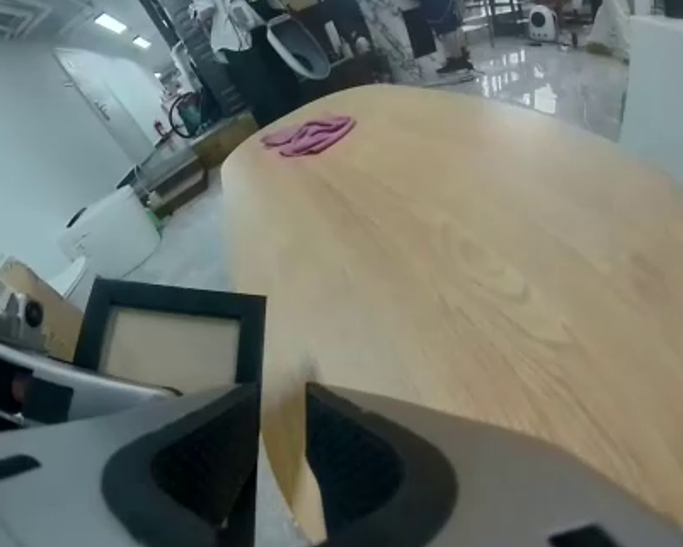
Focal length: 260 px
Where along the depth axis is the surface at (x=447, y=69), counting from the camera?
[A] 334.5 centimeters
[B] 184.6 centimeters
B
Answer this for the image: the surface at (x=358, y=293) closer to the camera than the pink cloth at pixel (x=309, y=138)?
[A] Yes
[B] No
A
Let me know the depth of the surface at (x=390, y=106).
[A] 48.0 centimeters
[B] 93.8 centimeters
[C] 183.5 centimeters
A
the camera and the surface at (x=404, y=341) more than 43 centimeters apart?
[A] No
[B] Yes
A
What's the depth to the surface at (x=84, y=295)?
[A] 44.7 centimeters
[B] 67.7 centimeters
B
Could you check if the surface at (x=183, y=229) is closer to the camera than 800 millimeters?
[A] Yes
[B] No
B
